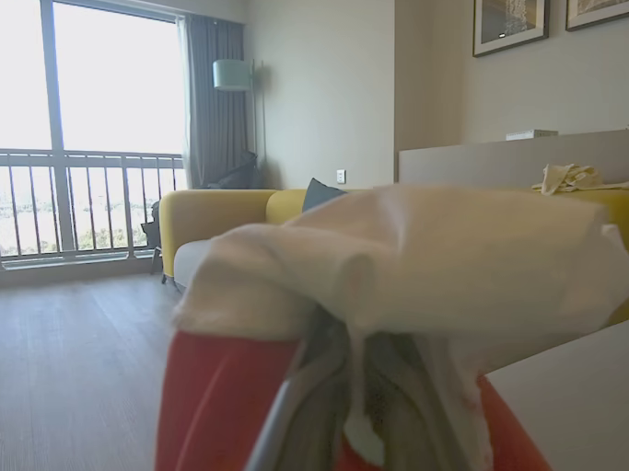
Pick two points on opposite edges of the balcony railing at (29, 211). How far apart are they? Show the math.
Physical size ≈ 72.6 cm
Edges: (29, 151), (29, 258)
Size in pixels = 258 − 151 = 107 px
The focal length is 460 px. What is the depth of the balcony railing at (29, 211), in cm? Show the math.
Distance from the camera = focal length × physical size ÷ size in pixels = 460 × 72.6 ÷ 107 = 312.1 cm
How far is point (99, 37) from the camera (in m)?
3.16
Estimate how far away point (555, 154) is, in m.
1.66
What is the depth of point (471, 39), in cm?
232.0
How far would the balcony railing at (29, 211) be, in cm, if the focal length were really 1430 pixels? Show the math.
Distance from the camera = focal length × physical size ÷ size in pixels = 1430 × 72.6 ÷ 107 = 970.3 cm
